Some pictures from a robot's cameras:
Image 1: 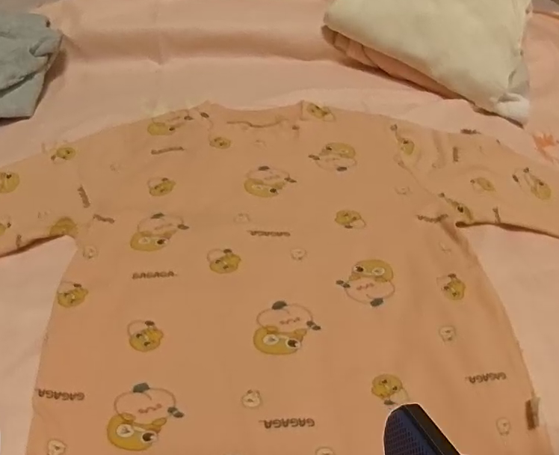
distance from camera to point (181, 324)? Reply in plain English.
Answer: The z-distance from the camera to point (181, 324) is 0.308 meters.
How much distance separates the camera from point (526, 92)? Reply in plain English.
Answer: The z-distance from the camera to point (526, 92) is 0.537 meters.
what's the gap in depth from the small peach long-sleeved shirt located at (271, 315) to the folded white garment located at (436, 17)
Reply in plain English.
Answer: In this image, the folded white garment located at (436, 17) is behind the small peach long-sleeved shirt located at (271, 315) by roughly 0.209 meters.
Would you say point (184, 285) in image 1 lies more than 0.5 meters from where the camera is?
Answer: Nope
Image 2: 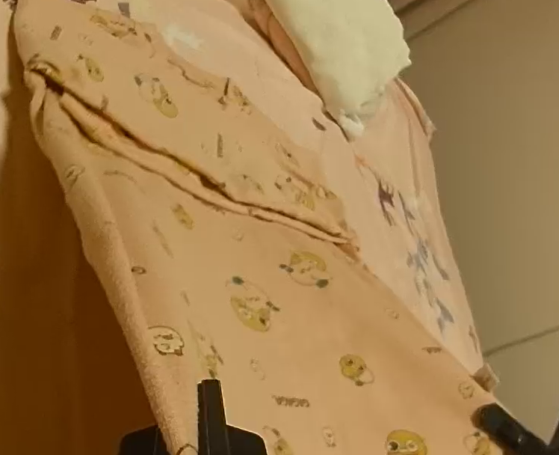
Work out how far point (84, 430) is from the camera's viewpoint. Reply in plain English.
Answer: Measured from the camera, point (84, 430) is 0.185 meters away.
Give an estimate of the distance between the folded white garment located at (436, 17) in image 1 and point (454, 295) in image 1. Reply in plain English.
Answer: The vector from the folded white garment located at (436, 17) in image 1 to point (454, 295) in image 1 has a length of 0.376 meters.
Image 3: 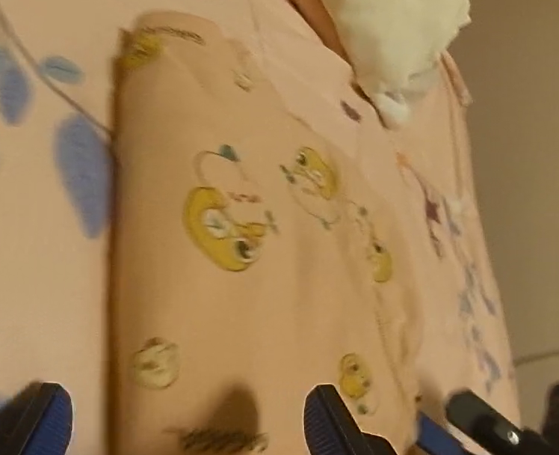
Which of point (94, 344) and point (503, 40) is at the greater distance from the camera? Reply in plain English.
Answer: Between point (94, 344) and point (503, 40), the more distant from the lens is point (503, 40).
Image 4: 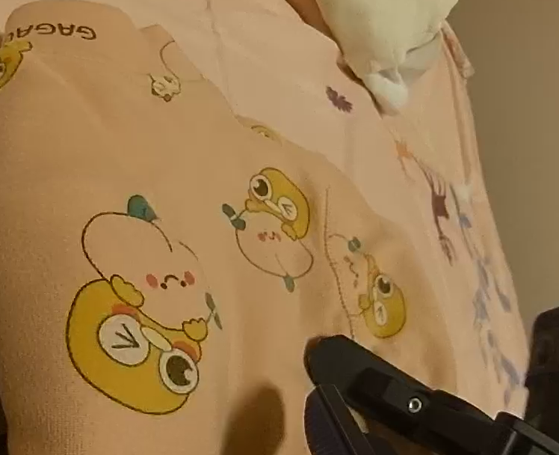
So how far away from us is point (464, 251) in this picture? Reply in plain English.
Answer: The range from the camera to point (464, 251) is 0.476 meters.
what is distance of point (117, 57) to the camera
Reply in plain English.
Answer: Along the camera's viewing axis, point (117, 57) is 0.124 meters out.
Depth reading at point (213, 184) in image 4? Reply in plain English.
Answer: The depth at point (213, 184) in image 4 is 0.141 meters.
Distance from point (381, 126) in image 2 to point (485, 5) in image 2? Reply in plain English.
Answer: The distance of point (485, 5) in image 2 from point (381, 126) in image 2 is about 1.151 meters.
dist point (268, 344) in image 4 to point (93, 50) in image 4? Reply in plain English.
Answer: A straight line from point (268, 344) in image 4 to point (93, 50) in image 4 would be 0.100 meters long.
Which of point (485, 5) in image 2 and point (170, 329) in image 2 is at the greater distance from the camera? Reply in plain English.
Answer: Depth comparison of point (485, 5) in image 2 and point (170, 329) in image 2: the farther is point (485, 5) in image 2.
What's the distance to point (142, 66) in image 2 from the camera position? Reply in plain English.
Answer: The camera sees point (142, 66) in image 2 at a depth of 0.336 meters.
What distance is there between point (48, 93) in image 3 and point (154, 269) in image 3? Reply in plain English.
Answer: The 3D distance between point (48, 93) in image 3 and point (154, 269) in image 3 comes to 0.075 meters.
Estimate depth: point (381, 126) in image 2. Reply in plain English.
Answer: From where the picture was taken, point (381, 126) in image 2 is about 0.880 meters away.
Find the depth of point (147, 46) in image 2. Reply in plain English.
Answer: The depth of point (147, 46) in image 2 is 0.362 meters.
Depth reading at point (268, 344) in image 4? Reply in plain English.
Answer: Looking through the camera, point (268, 344) in image 4 is about 0.132 meters away.
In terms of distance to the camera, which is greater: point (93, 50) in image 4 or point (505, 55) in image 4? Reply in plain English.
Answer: Measured from the camera, the farther of point (93, 50) in image 4 and point (505, 55) in image 4 is point (505, 55) in image 4.
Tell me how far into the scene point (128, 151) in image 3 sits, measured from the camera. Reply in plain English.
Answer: The depth at point (128, 151) in image 3 is 0.150 meters.
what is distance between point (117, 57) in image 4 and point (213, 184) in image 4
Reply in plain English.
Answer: The real-world distance between point (117, 57) in image 4 and point (213, 184) in image 4 is approximately 0.049 meters.
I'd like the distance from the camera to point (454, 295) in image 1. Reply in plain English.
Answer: The range from the camera to point (454, 295) in image 1 is 0.347 meters.
